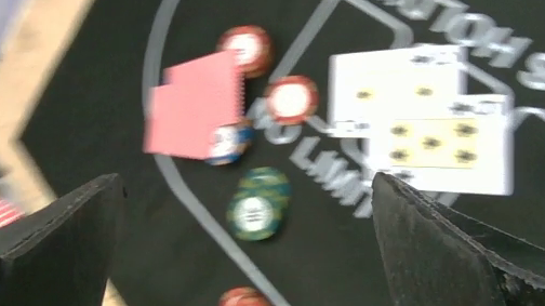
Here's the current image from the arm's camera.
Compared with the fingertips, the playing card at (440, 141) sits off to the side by 12.8 cm right.
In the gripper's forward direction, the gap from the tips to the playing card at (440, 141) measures 12.3 cm.
